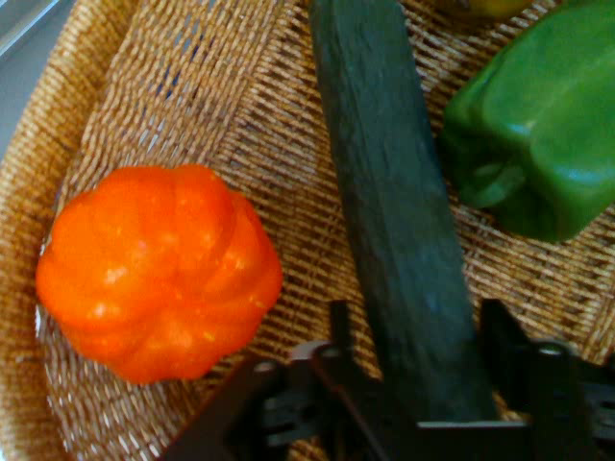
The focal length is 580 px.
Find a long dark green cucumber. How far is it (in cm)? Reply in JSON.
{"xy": [393, 193], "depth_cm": 19.7}
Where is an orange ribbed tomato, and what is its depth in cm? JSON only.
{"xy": [159, 269], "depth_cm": 18.4}
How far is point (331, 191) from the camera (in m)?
0.253
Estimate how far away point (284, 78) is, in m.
0.260
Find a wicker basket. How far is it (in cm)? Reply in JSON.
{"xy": [38, 145], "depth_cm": 19.8}
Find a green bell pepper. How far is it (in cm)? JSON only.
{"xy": [537, 145], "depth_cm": 18.2}
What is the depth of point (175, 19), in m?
0.235
